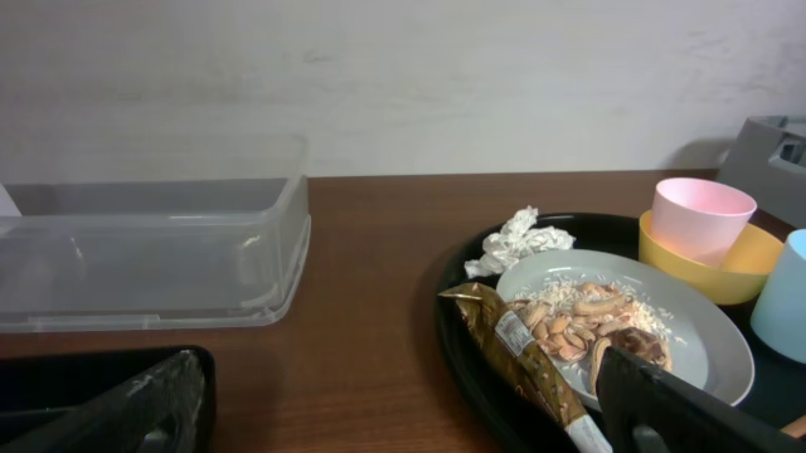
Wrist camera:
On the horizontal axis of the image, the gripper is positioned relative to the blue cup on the left.
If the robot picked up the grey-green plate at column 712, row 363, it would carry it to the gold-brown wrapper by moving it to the left in the frame.
